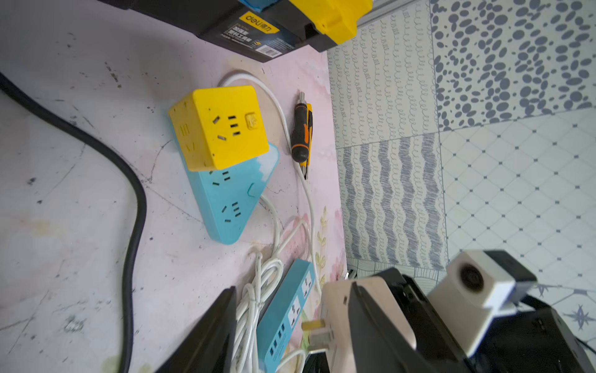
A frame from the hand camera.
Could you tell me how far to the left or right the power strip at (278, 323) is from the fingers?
left: 2 cm

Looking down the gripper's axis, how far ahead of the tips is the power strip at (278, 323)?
roughly 12 cm

